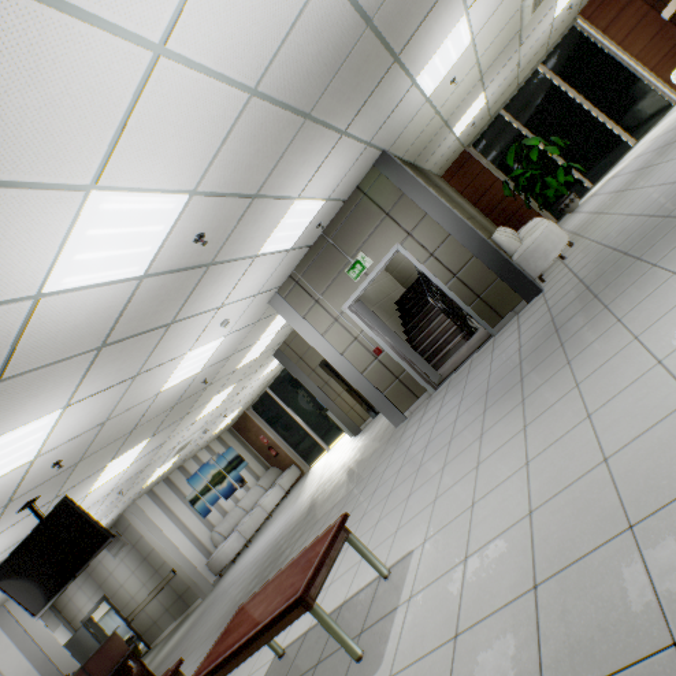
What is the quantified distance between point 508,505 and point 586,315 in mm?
2227

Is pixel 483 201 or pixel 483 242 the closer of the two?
pixel 483 242

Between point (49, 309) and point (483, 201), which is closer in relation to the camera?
point (49, 309)

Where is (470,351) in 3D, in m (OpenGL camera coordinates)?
(2.36, -0.21, -7.69)

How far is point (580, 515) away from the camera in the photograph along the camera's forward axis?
6.68 feet

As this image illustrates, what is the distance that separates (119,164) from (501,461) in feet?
11.0

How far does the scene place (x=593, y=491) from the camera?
6.83 ft

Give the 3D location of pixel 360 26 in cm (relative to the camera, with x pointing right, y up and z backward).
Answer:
(21, 280, -371)

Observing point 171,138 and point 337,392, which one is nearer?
point 171,138

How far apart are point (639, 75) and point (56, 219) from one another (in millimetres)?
13046

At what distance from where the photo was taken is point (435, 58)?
5483 mm

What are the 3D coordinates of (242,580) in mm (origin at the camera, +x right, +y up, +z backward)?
(-1876, -4839, -9381)

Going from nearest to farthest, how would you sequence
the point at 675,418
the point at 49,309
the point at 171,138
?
the point at 675,418, the point at 171,138, the point at 49,309

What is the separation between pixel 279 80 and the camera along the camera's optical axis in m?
3.46

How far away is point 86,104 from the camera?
94.6 inches

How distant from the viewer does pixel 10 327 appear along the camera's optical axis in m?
3.40

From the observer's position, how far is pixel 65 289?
3.54 metres

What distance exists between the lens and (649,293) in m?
3.17

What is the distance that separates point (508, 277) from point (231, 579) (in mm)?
9479

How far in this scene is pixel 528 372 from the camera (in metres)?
4.15

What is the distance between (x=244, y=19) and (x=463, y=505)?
3.62 metres

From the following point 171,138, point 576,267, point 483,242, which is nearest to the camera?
point 171,138

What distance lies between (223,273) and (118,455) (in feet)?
15.3
